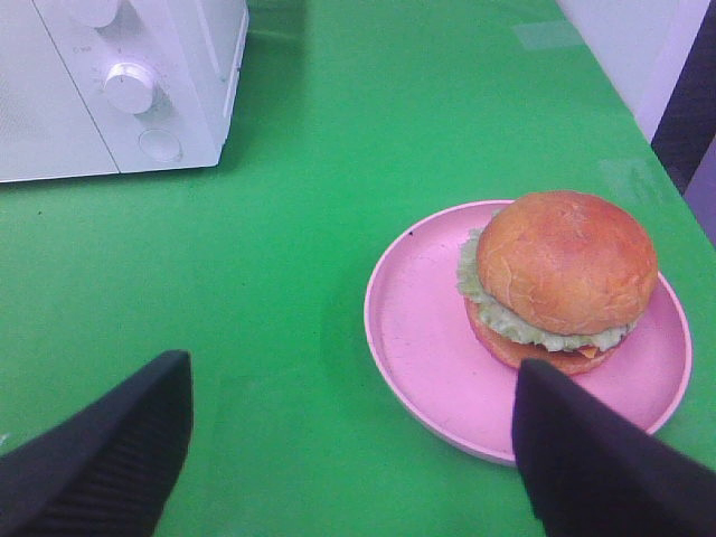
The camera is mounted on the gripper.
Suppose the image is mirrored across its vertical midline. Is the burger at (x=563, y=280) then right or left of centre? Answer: left
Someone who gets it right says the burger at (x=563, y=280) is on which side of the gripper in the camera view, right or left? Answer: right
